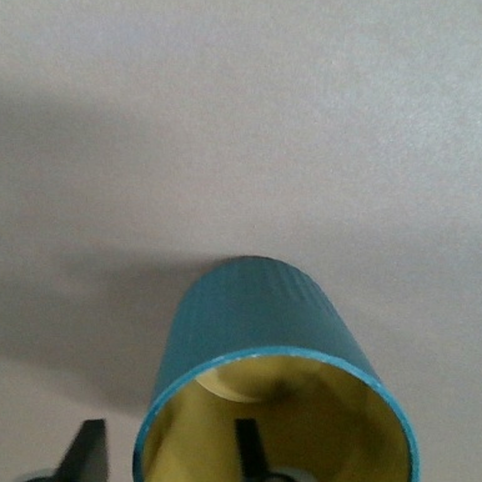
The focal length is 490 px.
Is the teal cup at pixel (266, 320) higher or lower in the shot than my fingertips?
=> higher
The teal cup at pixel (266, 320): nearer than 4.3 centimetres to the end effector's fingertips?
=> no
